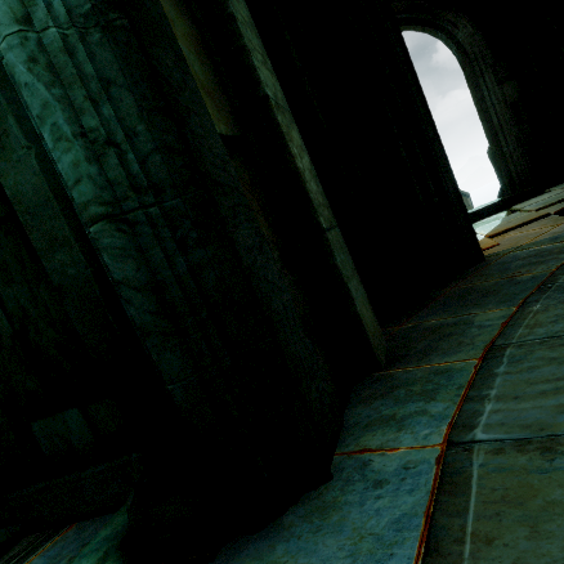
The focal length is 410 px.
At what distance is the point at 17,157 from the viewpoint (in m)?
1.55

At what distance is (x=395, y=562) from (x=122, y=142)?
151cm

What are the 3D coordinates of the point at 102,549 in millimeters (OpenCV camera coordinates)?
(-744, 1125, 1744)

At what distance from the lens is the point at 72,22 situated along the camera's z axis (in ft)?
4.67

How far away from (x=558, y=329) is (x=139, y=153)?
2.02 m

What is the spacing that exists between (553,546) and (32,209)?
6.16 feet

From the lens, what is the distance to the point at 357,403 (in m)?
2.13

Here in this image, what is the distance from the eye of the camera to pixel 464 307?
9.66 feet

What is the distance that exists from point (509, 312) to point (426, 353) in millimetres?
596

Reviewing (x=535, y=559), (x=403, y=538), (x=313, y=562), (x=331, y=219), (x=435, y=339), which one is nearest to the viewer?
(x=535, y=559)

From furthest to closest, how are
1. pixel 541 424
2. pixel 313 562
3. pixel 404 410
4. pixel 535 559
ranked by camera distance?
pixel 404 410
pixel 541 424
pixel 313 562
pixel 535 559

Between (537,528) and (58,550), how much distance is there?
214cm

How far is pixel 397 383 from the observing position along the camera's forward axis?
7.09 ft

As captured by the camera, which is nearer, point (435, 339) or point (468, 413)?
point (468, 413)

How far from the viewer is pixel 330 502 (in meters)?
1.42

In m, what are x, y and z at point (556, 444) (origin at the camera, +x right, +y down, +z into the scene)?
(0.85, 0.50, 1.18)

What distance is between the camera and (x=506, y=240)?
478cm

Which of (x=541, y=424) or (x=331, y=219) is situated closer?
(x=541, y=424)

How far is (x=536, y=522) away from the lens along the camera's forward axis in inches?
37.7

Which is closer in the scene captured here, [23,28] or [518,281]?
[23,28]

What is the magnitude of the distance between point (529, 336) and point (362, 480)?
1.19m

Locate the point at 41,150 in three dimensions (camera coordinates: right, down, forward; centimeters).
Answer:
(-83, -46, 155)

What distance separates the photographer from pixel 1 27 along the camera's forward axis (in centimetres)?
136
